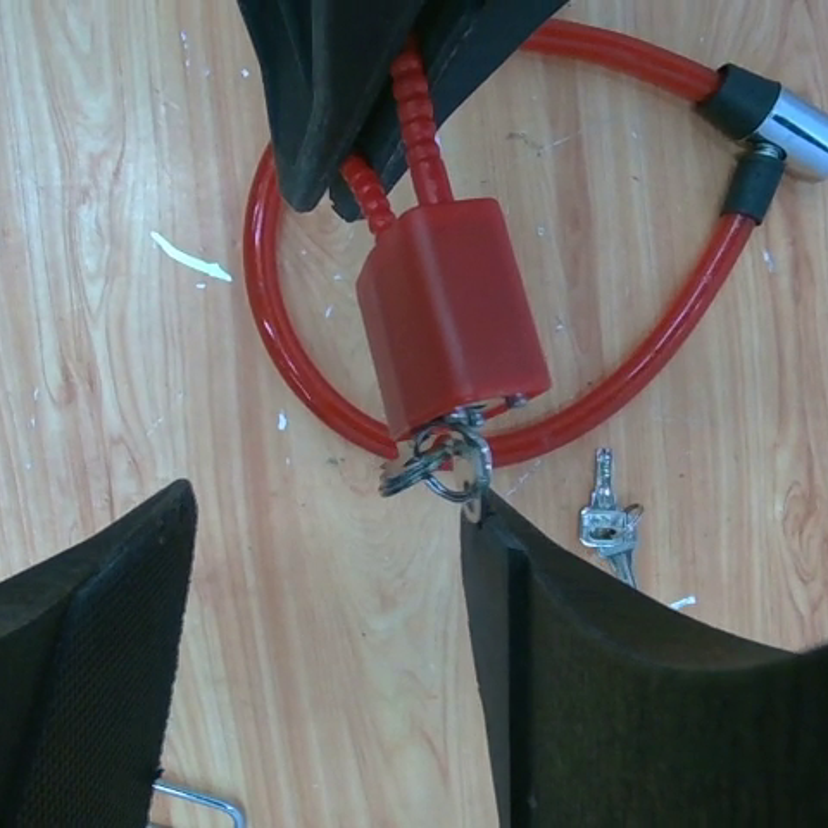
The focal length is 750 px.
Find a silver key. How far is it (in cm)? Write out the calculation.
Pixel: (606, 521)
Edge pixels: (582, 515), (639, 519)
Span in the image = sqrt((639 - 582)^2 + (519 - 515)^2) = 57 px
True span ≈ 2.4 cm
Depth = focal length * true span / span in the image = 750 * 2.4 / 57 = 31.6 cm
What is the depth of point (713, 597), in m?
0.326
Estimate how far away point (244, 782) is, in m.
0.302
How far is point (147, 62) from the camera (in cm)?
27.7
